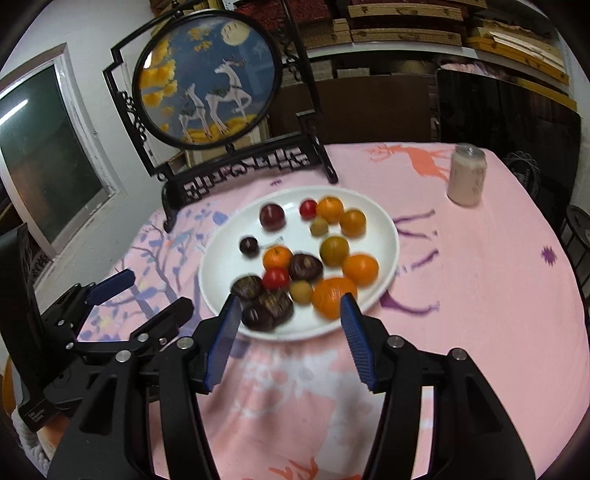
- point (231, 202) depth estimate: 46.3 cm
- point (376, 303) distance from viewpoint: 23.1 cm
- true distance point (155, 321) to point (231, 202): 37.3 cm
